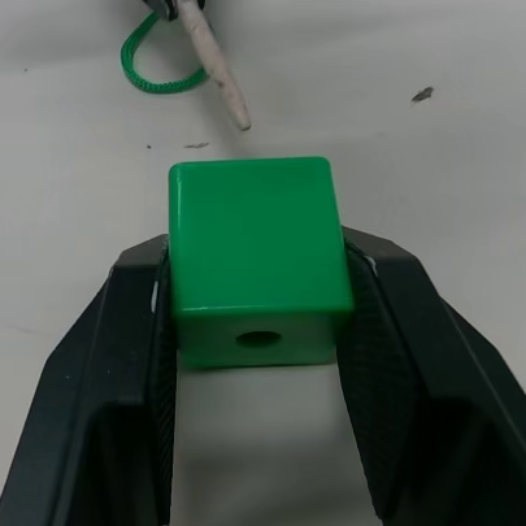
gripper opening for the dark green block at (256,246): 3 cm
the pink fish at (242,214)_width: Pink fish not visible
